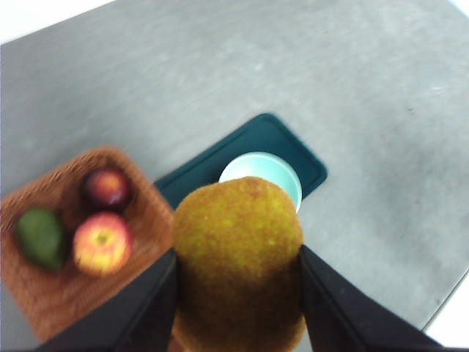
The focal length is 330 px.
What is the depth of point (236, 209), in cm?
11.2
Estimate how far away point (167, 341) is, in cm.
10.3
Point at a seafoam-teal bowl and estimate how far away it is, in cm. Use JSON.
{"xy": [267, 169], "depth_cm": 51.6}
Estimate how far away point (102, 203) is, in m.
0.42
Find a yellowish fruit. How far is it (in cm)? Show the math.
Position in the image: (238, 257)
Opposite edges: (179, 266), (298, 264)
Apparent size = sqrt((298 - 179)^2 + (266 - 264)^2) = 119 px
Physical size: about 4.0 cm
Depth = focal length * physical size / apparent size = 330 * 4.0 / 119 = 11.1 cm
